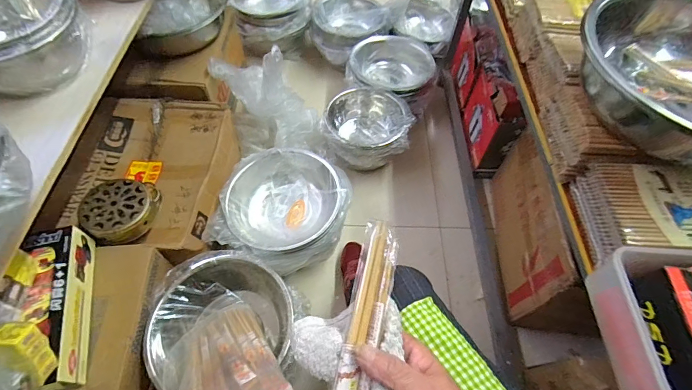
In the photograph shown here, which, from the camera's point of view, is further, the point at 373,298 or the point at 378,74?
the point at 378,74

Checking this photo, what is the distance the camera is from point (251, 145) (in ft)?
3.902

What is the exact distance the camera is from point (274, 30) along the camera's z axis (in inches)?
55.38

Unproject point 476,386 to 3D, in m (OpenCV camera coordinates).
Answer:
(0.150, 0.219, 0.411)

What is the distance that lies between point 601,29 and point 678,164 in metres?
0.233

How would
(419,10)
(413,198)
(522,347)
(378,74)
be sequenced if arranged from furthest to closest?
(419,10)
(378,74)
(413,198)
(522,347)

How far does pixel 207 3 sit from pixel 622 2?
1.048 m

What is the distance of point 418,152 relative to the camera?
1.261m

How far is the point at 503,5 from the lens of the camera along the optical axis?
896 millimetres

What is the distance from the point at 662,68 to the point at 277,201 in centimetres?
86.2

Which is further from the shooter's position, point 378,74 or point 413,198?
point 378,74

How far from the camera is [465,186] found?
109.6 centimetres

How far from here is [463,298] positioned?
958mm

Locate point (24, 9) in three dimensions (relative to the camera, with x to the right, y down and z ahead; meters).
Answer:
(-0.630, -0.363, 0.702)

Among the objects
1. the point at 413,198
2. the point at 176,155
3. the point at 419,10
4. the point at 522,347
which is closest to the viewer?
the point at 522,347

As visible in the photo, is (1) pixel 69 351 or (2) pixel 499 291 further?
(2) pixel 499 291

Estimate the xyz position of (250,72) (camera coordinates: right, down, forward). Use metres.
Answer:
(-0.316, -0.407, 1.189)

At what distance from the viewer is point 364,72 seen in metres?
1.357

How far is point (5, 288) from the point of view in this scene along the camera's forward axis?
1.991 ft

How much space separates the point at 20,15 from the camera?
705 millimetres

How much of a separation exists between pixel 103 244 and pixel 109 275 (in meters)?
0.076

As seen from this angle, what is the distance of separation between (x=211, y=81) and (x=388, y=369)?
1.063m

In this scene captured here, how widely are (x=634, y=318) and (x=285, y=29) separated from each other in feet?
4.616
